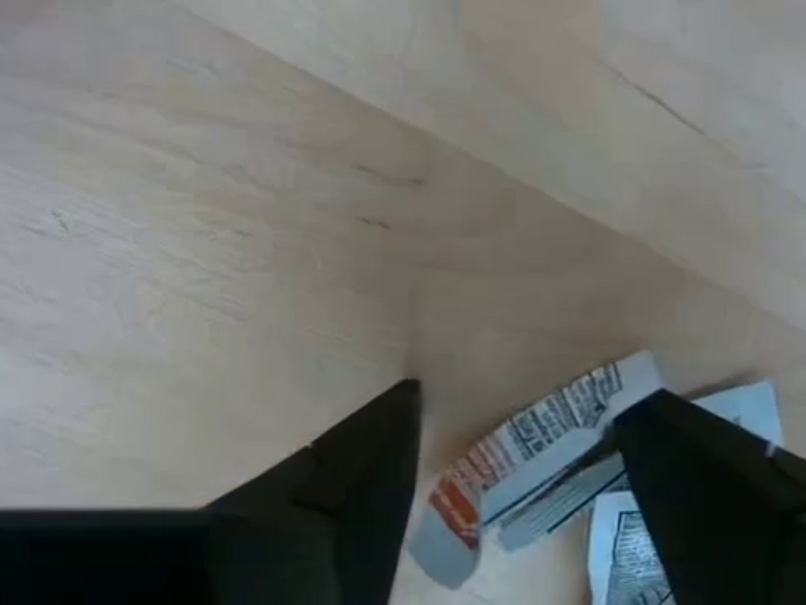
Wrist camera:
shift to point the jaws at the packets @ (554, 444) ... 0.6 cm to the right and 0.2 cm down.
